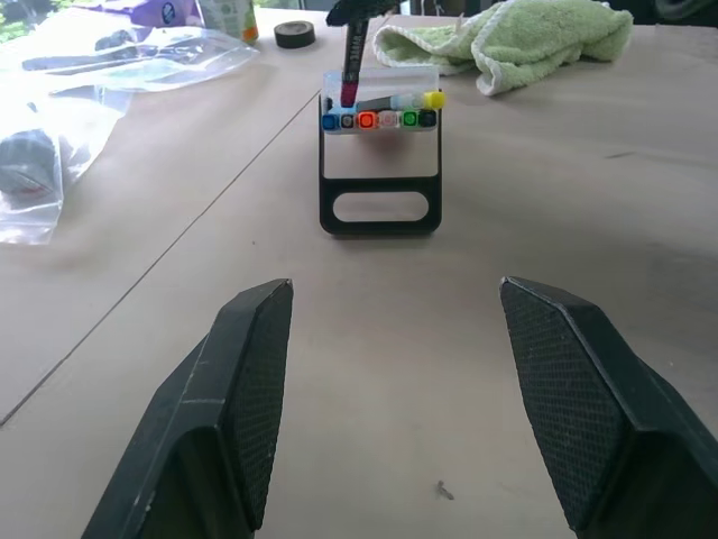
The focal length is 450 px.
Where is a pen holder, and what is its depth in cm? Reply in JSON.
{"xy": [377, 124], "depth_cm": 23.9}
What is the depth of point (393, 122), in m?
0.24
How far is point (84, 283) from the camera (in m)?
0.25
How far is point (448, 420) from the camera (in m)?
0.19
